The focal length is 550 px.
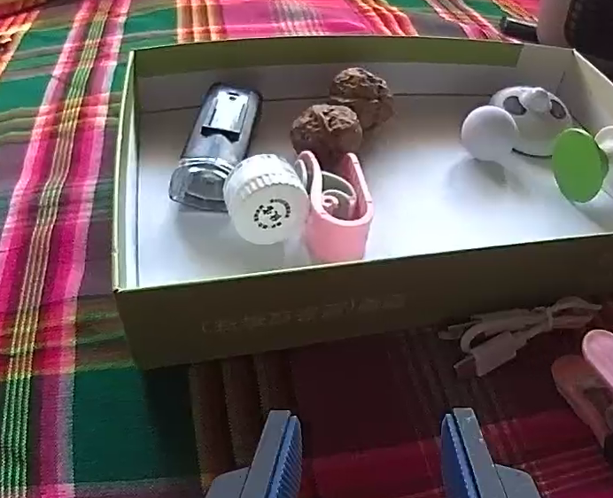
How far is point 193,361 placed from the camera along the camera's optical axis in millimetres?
155

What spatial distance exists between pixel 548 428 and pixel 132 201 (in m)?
0.160

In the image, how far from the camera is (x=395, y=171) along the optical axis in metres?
0.230

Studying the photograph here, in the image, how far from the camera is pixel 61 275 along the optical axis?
0.594 feet

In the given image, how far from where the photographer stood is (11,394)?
5.82 inches

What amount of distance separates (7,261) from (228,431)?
10.9cm

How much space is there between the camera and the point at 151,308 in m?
0.135

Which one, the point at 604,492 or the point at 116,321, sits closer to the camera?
the point at 604,492

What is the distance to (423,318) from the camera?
0.546 feet

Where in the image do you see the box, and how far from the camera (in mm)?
(281, 315), 149 mm

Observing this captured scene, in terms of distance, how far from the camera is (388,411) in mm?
153

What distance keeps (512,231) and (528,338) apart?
2.37 inches

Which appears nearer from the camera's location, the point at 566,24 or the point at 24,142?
the point at 24,142

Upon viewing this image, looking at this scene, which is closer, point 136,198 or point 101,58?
point 136,198

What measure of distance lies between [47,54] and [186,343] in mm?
250

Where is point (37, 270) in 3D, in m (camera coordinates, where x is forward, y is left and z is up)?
(0.182, 0.098, -0.006)

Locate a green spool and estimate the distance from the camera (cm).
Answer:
(582, 163), 21.4 cm

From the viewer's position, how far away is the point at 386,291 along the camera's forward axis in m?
0.152

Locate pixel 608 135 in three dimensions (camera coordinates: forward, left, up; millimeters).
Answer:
(224, -139, 56)
